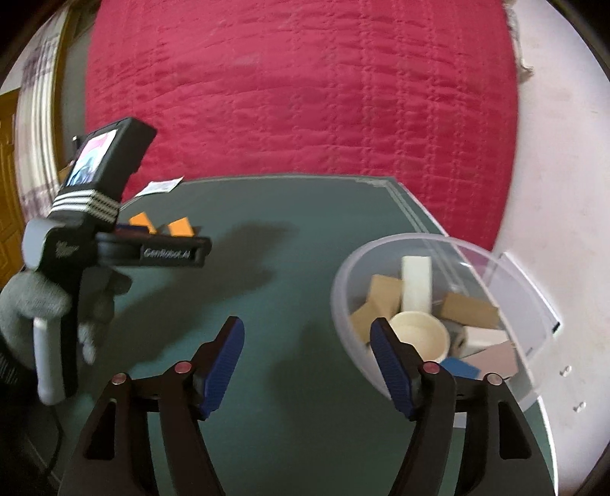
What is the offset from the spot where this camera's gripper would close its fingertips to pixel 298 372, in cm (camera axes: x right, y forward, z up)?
(-0.6, 3.2, -4.8)

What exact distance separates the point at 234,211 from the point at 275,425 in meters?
0.37

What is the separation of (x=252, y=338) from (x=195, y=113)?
0.71m

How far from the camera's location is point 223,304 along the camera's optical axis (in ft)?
0.73

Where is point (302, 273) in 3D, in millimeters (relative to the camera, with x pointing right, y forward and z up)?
(-3, 263, -17)

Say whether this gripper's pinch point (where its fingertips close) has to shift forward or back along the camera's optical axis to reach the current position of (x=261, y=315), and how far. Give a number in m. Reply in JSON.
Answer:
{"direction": "forward", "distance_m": 0.081}

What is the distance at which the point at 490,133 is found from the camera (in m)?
0.51

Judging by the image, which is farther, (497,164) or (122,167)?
(497,164)

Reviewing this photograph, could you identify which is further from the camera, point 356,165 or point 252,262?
point 356,165

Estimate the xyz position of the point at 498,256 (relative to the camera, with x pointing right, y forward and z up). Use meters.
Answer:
(0.783, 0.721, 0.007)

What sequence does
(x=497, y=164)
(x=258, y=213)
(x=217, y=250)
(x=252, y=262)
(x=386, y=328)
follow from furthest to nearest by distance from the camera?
(x=497, y=164)
(x=258, y=213)
(x=217, y=250)
(x=252, y=262)
(x=386, y=328)

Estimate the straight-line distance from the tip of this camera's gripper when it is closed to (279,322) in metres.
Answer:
0.08

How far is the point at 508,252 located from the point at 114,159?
1067 millimetres

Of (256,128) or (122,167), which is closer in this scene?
(122,167)

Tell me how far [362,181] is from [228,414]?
0.57 meters

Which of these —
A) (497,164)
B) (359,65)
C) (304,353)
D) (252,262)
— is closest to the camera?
(304,353)

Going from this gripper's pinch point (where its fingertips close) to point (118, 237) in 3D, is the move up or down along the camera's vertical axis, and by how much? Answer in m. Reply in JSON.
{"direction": "up", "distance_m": 0.049}

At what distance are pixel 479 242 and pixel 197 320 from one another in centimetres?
94.0

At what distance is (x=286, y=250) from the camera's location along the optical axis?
302 millimetres

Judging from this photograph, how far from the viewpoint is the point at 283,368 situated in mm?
164

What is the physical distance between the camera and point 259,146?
24.77 inches

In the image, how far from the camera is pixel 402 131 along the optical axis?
57.3 cm

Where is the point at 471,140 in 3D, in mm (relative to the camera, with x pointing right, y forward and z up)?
(531, 543, 377)

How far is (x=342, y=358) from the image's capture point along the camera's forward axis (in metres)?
0.17

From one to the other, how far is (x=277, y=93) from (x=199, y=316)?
62.1 centimetres

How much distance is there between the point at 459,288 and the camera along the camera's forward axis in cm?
22.6

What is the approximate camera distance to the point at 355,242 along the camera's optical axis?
12.53 inches
